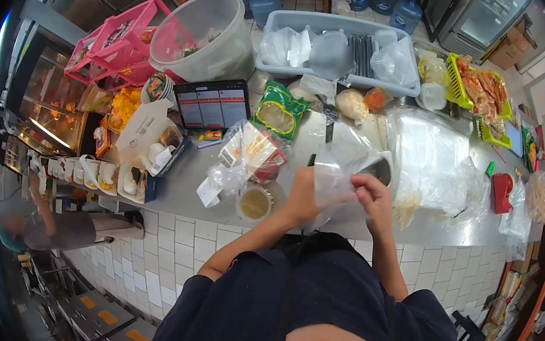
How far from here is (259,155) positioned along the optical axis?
1.612 ft

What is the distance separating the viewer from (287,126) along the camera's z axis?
0.576 metres

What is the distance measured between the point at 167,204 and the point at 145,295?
1941 mm

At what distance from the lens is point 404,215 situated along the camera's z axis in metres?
0.506

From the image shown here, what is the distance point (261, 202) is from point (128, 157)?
0.527 metres

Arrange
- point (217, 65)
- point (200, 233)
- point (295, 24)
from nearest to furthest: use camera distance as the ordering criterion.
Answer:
point (217, 65)
point (295, 24)
point (200, 233)

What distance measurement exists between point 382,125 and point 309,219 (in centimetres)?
46.3

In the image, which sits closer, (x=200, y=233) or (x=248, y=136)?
(x=248, y=136)

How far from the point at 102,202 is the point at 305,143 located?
1.944 m

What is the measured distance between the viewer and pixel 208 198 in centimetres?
57.5

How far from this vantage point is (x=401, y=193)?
49.2 cm

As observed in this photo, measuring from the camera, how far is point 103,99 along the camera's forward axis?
2.354ft

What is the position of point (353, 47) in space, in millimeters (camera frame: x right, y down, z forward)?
(275, -431, 579)

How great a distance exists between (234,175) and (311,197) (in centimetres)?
20.7

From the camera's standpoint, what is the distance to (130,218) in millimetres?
1697

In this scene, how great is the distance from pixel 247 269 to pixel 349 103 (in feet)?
1.646

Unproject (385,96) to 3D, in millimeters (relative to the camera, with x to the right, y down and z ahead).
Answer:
(334, -222, 516)

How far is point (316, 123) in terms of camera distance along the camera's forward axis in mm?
607

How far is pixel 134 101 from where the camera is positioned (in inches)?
26.91

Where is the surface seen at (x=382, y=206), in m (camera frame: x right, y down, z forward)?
(0.174, 0.056, 0.288)

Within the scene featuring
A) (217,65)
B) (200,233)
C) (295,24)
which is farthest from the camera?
(200,233)

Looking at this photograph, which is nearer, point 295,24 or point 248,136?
point 248,136
